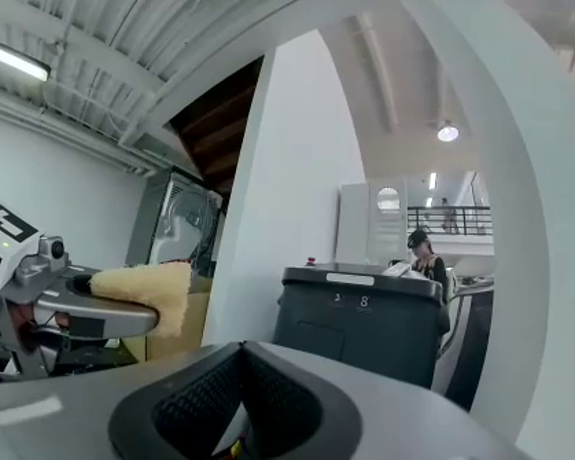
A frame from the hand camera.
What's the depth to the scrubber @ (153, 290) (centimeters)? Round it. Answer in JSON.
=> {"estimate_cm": 15}
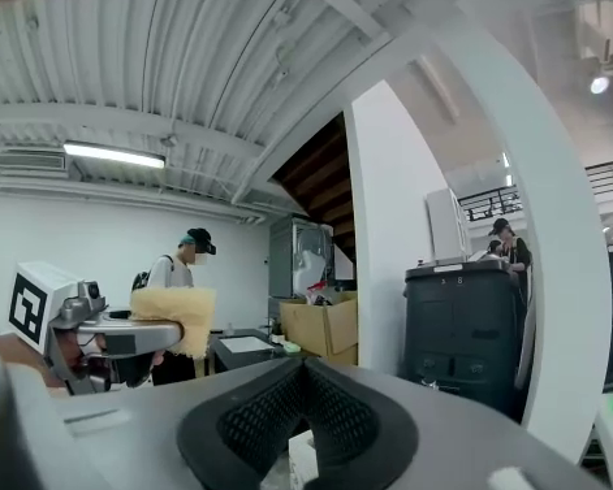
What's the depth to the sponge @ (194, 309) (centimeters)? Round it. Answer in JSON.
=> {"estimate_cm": 17}
